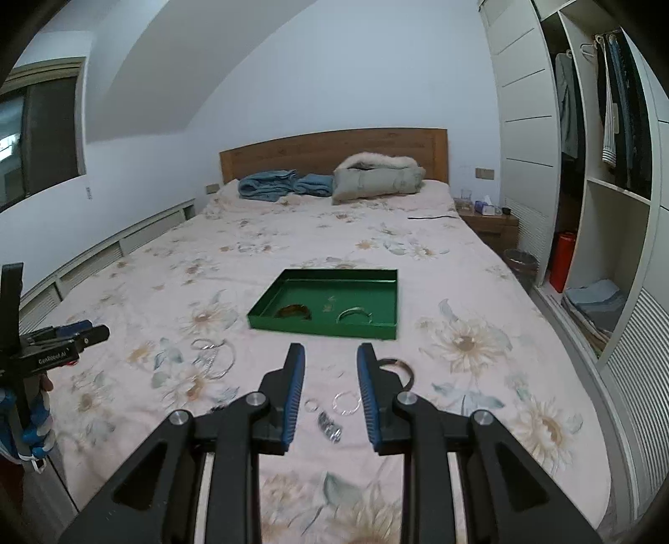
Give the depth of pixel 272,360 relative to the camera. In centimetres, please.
Roughly 42.4 cm
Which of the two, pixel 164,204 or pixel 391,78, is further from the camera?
Pixel 164,204
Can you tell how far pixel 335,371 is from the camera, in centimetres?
Roughly 39.1 cm
